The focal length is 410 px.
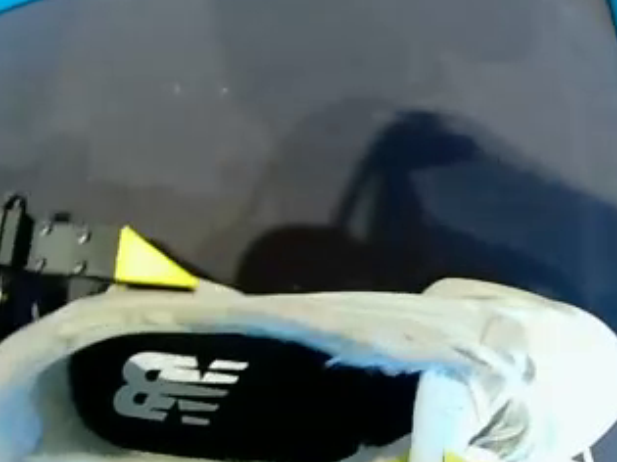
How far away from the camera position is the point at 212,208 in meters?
0.208

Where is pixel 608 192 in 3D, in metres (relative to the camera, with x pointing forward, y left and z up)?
(0.229, -0.201, 0.035)

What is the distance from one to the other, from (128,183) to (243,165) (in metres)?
0.064

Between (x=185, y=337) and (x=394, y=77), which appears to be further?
(x=394, y=77)

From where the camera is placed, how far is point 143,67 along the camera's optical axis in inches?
8.50

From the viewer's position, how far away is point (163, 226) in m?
0.205

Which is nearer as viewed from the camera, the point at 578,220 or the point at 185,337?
the point at 185,337

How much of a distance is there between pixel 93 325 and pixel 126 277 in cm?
3.9

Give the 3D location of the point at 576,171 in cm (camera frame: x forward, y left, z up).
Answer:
(22.9, -17.1, 4.6)

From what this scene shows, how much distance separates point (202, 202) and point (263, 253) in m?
0.042

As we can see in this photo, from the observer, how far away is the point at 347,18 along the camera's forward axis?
0.752 feet

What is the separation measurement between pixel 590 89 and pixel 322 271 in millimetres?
234

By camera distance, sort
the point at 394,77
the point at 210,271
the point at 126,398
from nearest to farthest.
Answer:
the point at 126,398, the point at 210,271, the point at 394,77

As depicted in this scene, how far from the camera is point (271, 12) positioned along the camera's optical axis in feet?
0.741

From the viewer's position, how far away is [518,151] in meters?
0.226

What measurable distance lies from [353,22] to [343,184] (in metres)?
0.105

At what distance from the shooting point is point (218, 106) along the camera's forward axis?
21.6 cm

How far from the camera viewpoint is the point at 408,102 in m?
0.224

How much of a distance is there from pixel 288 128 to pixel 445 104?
0.091 metres

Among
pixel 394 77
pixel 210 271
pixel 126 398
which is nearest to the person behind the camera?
pixel 126 398

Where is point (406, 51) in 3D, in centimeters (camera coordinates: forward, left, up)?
(22.9, -5.1, 11.0)

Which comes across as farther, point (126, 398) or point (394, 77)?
point (394, 77)

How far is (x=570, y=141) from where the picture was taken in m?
0.231
